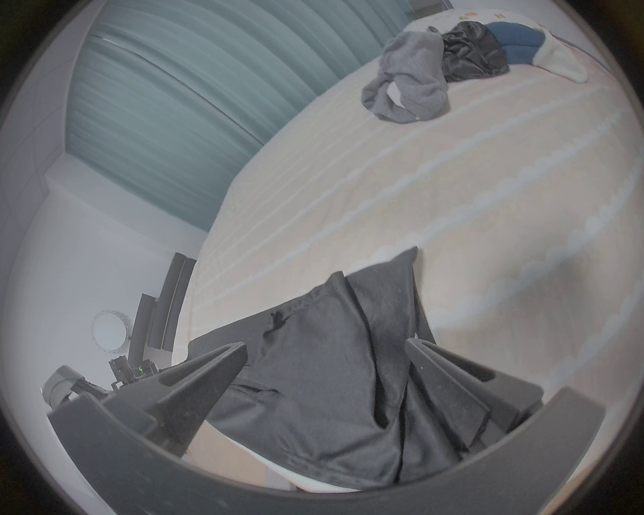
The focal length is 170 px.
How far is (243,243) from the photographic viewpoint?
0.459 metres

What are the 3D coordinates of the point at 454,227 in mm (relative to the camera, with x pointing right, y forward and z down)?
(121, 134, -28)

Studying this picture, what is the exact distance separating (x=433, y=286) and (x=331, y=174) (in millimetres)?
255

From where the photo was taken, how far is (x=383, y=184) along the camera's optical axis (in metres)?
0.207

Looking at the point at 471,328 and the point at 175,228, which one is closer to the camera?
the point at 471,328

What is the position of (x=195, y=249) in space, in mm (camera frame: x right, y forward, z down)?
(-1654, 1972, -100)

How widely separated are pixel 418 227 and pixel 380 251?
0.045 m

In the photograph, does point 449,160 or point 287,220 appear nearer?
point 449,160

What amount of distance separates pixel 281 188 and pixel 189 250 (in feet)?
7.155

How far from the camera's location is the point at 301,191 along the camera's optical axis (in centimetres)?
34.7

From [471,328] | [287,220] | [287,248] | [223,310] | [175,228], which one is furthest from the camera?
[175,228]

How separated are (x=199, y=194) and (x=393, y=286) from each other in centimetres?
218.3

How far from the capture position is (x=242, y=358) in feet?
0.281

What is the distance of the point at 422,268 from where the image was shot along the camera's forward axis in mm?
142

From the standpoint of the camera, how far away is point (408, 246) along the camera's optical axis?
158mm

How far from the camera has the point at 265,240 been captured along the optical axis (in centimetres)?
36.6

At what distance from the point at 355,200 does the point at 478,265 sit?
0.168 meters

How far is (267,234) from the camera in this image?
1.225 ft

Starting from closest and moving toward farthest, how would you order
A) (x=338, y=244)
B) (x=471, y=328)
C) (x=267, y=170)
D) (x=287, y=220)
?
1. (x=471, y=328)
2. (x=338, y=244)
3. (x=287, y=220)
4. (x=267, y=170)

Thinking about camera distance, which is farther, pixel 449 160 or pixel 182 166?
pixel 182 166

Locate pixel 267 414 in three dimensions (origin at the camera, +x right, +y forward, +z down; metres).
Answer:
(-0.068, 0.167, 0.197)

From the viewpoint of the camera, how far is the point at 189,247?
1.914 m

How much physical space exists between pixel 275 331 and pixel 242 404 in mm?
138
